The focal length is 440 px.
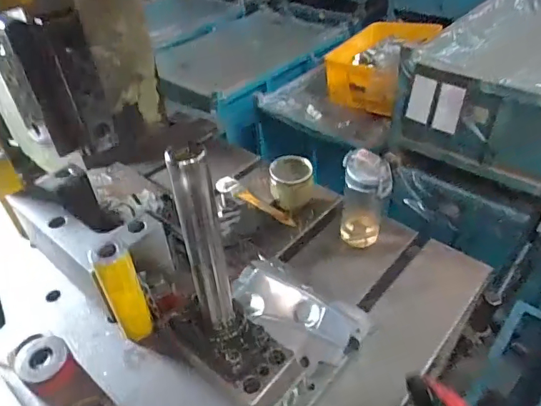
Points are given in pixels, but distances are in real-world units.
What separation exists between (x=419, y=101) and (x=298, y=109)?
33.01 inches

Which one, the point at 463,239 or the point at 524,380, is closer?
the point at 524,380

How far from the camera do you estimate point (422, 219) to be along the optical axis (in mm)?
1798

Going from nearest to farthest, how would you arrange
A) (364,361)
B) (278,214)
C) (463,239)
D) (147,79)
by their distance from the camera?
1. (364,361)
2. (278,214)
3. (147,79)
4. (463,239)

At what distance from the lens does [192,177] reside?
334 mm

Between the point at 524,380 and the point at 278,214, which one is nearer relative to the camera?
the point at 278,214

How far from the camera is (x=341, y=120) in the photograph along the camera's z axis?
2.150 meters

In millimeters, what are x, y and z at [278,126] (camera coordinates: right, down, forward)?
(38, -380, 2186)

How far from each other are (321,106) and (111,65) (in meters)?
1.452

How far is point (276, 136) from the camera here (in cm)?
220.7

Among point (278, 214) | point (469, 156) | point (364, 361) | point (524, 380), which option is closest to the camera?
point (364, 361)

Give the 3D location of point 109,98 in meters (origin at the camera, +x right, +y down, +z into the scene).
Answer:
(-0.366, -0.238, 0.996)

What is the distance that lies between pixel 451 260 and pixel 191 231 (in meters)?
0.580

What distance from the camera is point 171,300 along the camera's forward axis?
54.6 cm

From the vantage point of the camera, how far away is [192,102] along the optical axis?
224.6 cm

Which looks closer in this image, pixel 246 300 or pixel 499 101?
pixel 246 300

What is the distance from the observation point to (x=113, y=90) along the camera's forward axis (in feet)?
3.256

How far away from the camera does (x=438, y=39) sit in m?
1.742

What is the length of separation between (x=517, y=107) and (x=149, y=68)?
1.090 meters

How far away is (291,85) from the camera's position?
94.91 inches

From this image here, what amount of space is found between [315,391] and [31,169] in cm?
58.2

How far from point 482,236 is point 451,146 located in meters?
0.379

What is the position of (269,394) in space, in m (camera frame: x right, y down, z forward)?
(-0.002, 0.204, 0.472)
